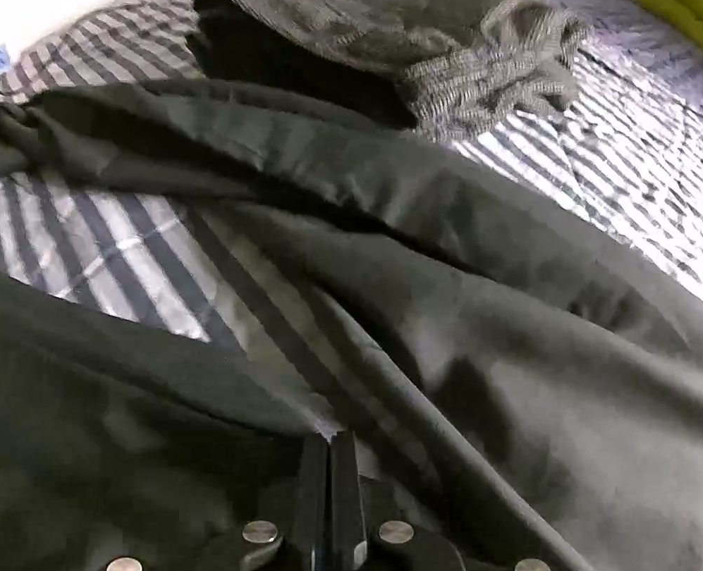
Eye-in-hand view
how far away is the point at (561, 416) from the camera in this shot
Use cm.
13.9 cm.
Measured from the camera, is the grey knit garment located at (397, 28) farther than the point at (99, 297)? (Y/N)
Y.
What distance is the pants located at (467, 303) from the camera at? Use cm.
15.7 cm.
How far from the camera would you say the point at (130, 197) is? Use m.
0.204 m.
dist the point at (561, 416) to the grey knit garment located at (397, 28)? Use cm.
22.7 cm.
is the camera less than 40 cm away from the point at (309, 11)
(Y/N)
Y.
